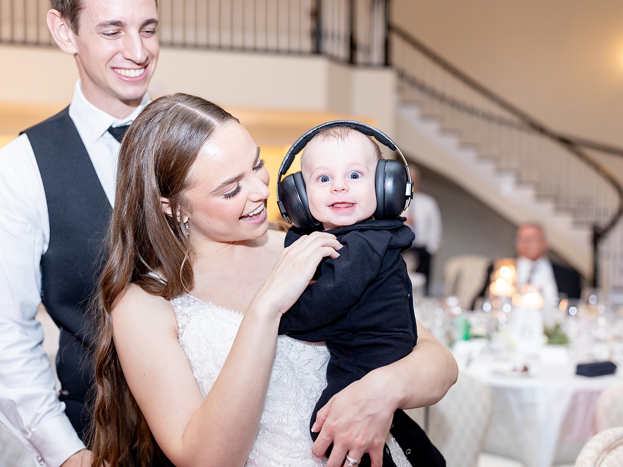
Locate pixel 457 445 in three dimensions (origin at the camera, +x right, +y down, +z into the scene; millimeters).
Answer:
(634, 917, 2481)

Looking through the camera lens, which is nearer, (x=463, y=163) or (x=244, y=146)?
(x=244, y=146)

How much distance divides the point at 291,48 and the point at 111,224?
767 centimetres

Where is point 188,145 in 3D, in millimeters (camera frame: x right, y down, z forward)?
(-298, -213, 1382)

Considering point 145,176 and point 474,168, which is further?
point 474,168

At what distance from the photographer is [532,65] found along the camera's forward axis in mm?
10841

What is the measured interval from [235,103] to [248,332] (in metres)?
6.39

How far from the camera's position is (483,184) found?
995 centimetres

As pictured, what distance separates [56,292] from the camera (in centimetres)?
158

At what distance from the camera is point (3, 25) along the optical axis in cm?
926

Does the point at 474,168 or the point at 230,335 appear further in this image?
the point at 474,168

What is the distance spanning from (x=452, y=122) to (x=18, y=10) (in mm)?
7597

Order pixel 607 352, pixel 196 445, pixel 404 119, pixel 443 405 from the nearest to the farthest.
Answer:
1. pixel 196 445
2. pixel 443 405
3. pixel 607 352
4. pixel 404 119

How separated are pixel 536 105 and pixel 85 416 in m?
10.8

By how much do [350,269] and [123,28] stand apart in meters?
0.96

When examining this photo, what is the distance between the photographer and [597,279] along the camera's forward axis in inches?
314

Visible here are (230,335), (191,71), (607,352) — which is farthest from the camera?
(191,71)

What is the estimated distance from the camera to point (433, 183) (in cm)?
1124

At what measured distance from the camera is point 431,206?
772 centimetres

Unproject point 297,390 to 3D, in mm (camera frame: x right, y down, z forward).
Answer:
(-36, 394, 1431)

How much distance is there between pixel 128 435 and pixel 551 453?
2.01 meters

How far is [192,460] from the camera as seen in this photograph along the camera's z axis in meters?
1.24

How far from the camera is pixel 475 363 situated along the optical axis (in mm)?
3016
